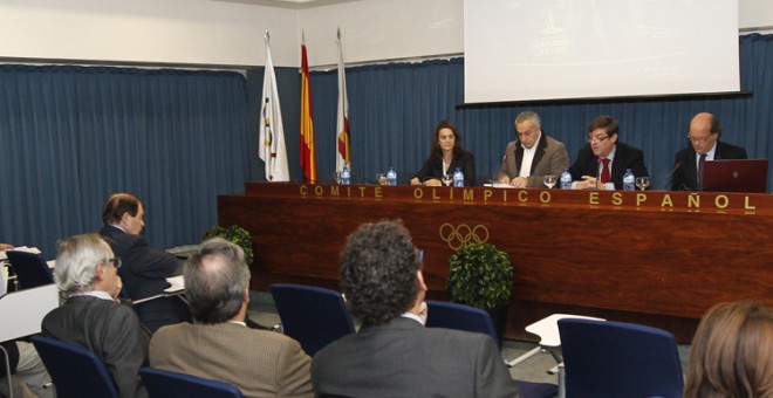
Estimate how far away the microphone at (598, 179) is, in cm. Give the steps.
Edge pixels: (599, 158), (602, 189)
Actual span across the view ~ 22.1 cm
Span in the image = sqrt((602 - 599)**2 + (189 - 158)**2) = 31 px
Focal length ~ 790 px
Depth = focal length * actual span / span in the image = 790 * 22.1 / 31 = 563.2 cm
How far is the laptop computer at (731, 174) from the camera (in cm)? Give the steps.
Edge pixels: (702, 176), (768, 176)
Actual span across the view ~ 38.5 cm
Span in the image = 768 - 702 = 66 px
Depth = focal length * actual span / span in the image = 790 * 38.5 / 66 = 460.8 cm
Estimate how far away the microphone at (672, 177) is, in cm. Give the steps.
Edge pixels: (678, 162), (667, 189)
Actual span across the view ~ 19.9 cm
Span in the image = sqrt((678 - 667)**2 + (189 - 162)**2) = 29 px
Depth = focal length * actual span / span in the image = 790 * 19.9 / 29 = 542.1 cm
